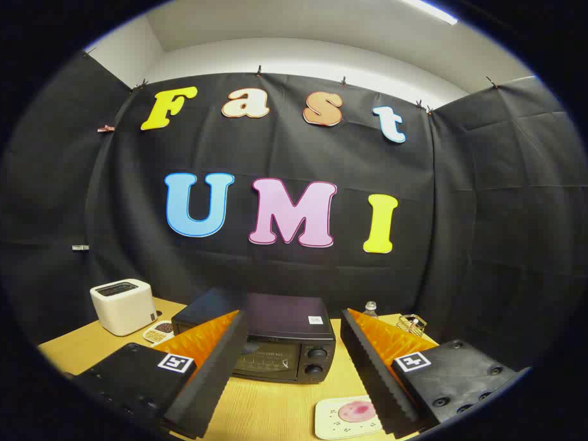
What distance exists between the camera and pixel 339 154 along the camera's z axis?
3.060 ft

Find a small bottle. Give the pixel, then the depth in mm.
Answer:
(369, 307), 497 mm

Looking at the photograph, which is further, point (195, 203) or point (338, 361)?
point (195, 203)

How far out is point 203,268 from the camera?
2.655 ft

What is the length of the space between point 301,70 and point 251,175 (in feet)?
2.83

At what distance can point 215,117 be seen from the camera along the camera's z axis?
0.87 metres

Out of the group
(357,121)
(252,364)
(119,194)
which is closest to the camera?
(252,364)

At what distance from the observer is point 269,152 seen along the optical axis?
88.9 cm

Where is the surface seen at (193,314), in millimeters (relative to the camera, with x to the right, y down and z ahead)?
(-209, 222, 354)

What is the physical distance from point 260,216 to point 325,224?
28.1 cm

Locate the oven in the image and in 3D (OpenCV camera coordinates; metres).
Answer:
[278,340], at (-0.027, 0.245, 0.315)

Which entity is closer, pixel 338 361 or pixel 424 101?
pixel 338 361

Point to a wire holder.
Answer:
[411, 323]

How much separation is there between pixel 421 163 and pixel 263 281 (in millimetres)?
1094

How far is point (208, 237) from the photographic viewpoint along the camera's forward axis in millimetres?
826

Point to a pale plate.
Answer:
(338,424)

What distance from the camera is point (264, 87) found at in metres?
0.91

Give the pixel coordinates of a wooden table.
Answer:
(275, 407)

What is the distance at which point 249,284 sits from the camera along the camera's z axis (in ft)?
2.73

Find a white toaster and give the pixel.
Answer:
[122, 306]

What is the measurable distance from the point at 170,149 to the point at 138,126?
13.91 inches

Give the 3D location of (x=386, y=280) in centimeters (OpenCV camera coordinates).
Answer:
(45.8, 33.6, 92.2)

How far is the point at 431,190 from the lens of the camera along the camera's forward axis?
3.235 feet
